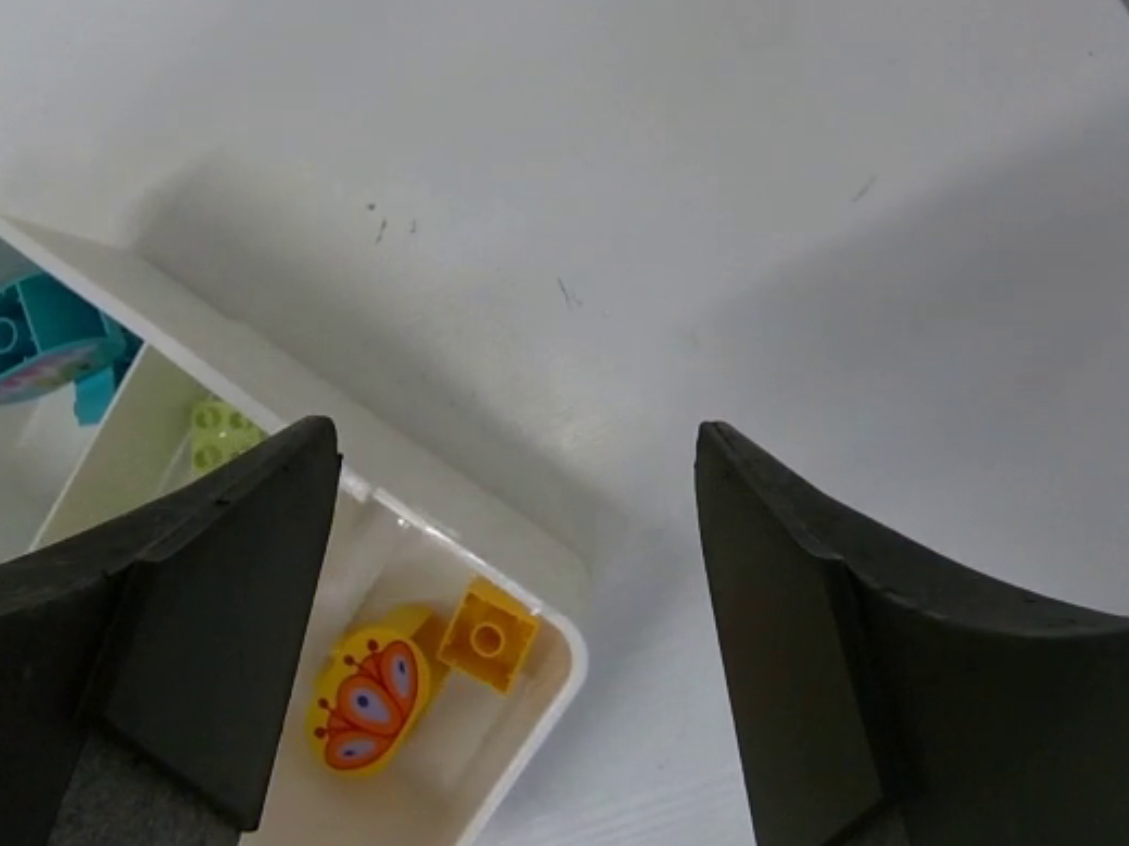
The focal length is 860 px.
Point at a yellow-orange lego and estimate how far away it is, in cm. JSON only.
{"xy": [490, 636], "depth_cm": 33.3}
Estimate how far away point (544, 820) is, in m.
0.345
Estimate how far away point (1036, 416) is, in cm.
31.3
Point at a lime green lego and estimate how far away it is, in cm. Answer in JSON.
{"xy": [218, 436], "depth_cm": 35.5}
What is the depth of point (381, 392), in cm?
36.6
